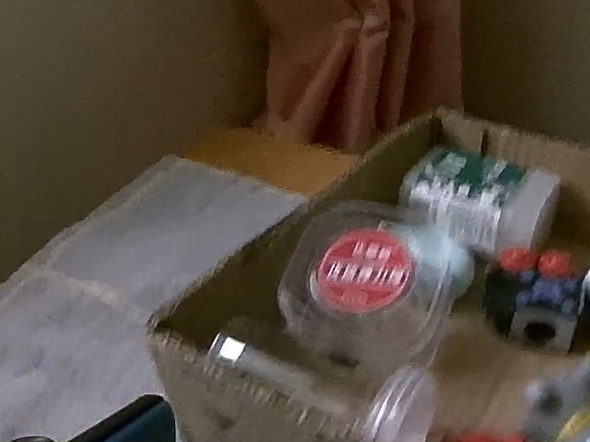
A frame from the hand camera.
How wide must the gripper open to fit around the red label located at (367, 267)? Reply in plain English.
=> 4.5 cm, roughly.
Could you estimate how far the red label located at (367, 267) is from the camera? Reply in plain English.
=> Estimated at 29.8 cm.
